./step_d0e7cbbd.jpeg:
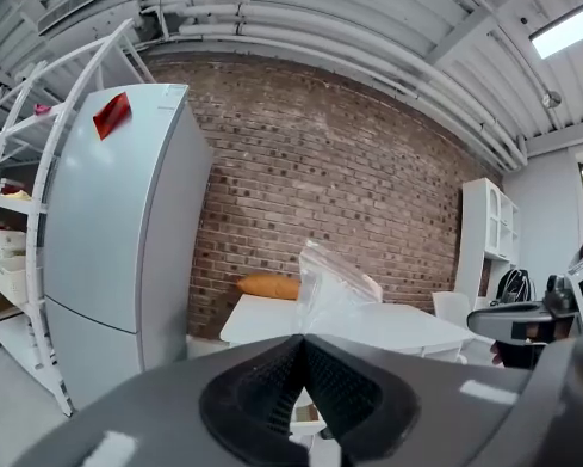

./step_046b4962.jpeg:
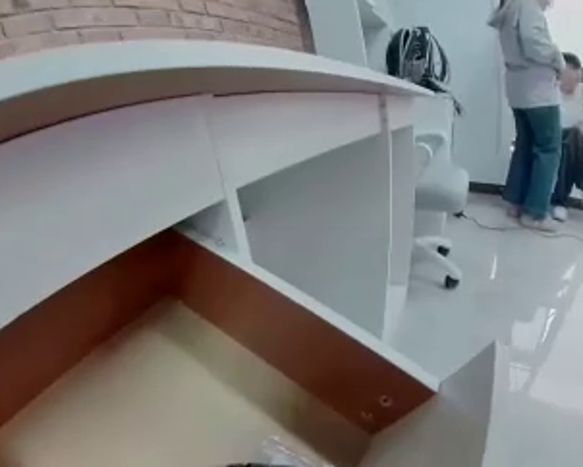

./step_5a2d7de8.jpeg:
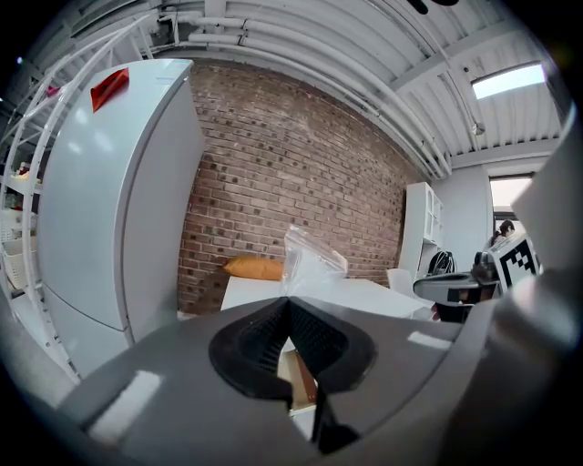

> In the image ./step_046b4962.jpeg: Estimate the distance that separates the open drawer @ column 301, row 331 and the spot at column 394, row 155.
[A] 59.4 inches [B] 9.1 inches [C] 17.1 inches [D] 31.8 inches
[D]
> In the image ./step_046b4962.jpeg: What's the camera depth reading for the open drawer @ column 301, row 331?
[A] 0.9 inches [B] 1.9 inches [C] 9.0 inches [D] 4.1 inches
[C]
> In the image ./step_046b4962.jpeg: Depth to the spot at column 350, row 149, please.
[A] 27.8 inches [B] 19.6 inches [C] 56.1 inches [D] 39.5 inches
[A]
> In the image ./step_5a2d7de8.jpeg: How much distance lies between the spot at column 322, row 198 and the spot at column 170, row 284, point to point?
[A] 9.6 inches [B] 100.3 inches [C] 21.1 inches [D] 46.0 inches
[D]
